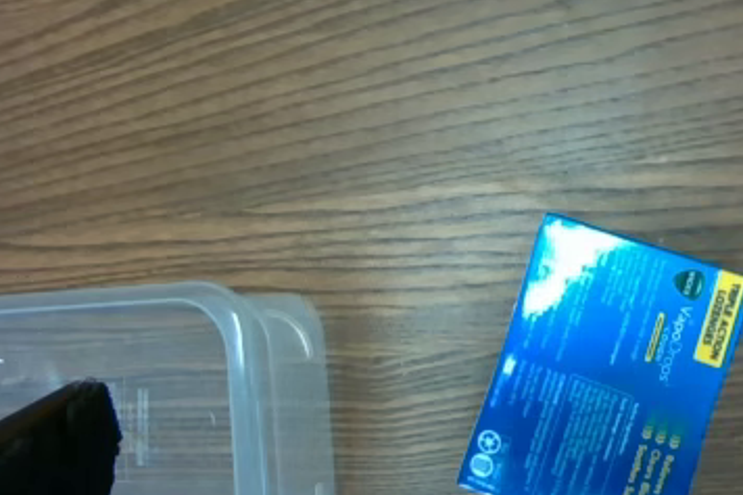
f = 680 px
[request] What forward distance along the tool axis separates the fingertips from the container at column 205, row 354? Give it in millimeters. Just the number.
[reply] 182
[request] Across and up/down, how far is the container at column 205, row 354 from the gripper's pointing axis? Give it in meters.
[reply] left by 0.106, down by 0.139
